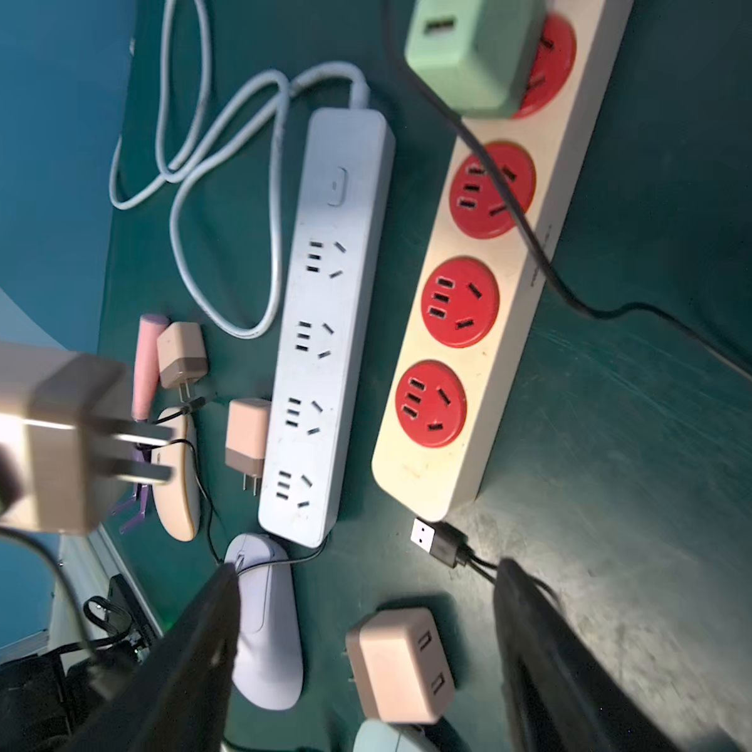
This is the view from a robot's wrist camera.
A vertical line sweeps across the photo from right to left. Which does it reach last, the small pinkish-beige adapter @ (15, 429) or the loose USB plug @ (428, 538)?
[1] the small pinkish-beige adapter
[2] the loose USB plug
[1] the small pinkish-beige adapter
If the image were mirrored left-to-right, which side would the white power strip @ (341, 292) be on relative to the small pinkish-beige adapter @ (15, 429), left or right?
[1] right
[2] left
[2] left
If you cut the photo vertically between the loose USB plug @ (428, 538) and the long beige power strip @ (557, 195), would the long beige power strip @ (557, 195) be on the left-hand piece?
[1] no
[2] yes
[1] no
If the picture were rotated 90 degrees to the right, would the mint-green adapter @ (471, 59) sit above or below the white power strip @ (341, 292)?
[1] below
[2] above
[1] below
